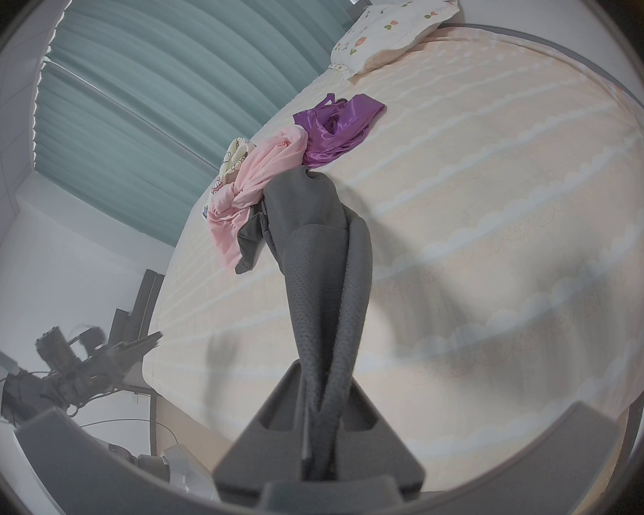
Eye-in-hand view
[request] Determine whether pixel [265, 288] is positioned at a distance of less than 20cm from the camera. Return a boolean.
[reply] false
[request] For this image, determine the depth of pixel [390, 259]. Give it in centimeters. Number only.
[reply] 18.0
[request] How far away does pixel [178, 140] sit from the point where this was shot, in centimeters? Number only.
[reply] 122.0
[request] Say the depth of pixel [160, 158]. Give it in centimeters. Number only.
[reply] 130.3
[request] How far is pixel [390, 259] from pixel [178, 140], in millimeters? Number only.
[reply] 1976
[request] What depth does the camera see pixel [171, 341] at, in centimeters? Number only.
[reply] 49.8
